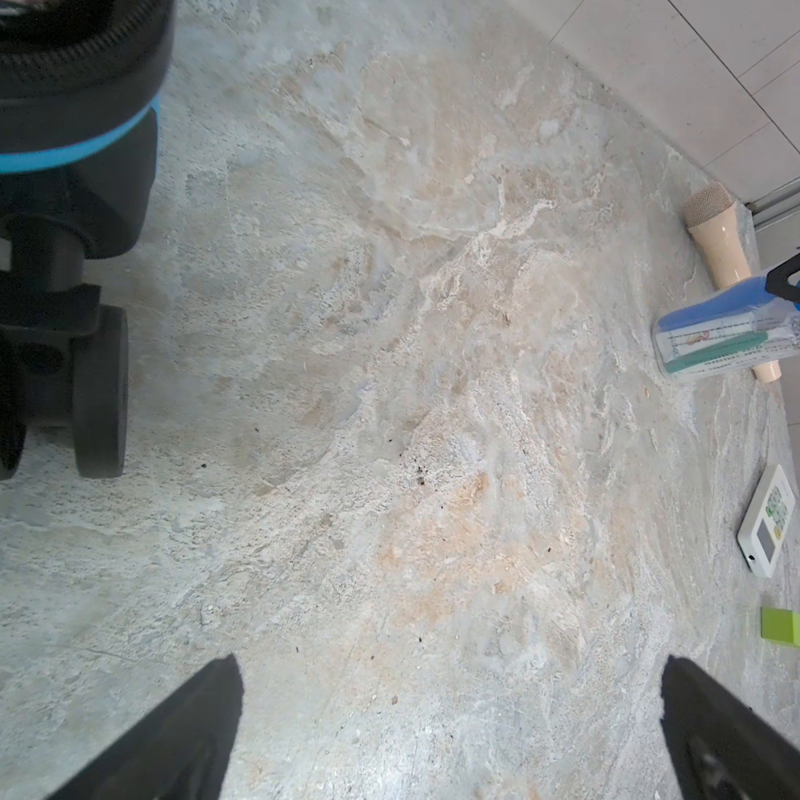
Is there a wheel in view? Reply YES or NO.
YES

